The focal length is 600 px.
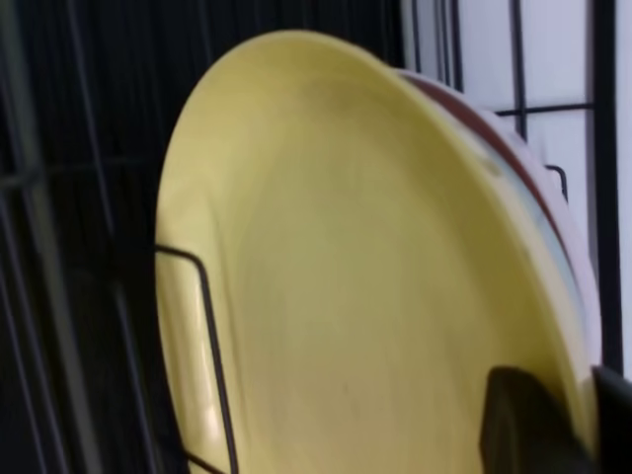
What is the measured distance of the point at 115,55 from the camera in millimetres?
290

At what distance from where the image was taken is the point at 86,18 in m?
0.279

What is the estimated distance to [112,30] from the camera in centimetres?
28.8

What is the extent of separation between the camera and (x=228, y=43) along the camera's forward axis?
0.333 metres

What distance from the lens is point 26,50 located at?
26.1 cm

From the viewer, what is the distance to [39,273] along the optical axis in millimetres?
271

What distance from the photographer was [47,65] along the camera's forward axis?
0.879 feet

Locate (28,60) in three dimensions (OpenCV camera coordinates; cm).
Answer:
(-12.0, -8.4, 26.2)

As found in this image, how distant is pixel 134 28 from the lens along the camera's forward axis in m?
0.296

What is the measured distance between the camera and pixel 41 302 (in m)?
0.273
